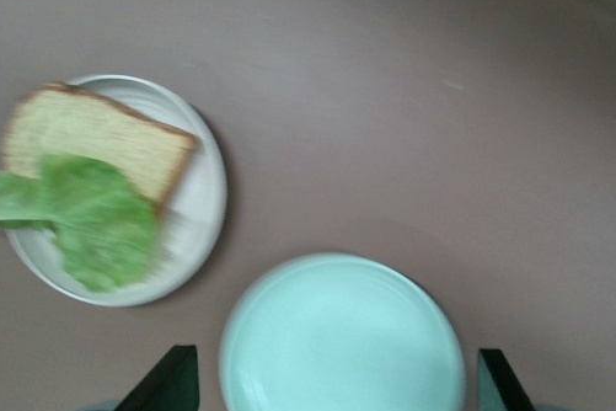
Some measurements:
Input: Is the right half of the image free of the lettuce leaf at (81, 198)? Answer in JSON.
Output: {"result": "yes"}
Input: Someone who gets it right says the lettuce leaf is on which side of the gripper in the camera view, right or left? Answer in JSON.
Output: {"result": "left"}
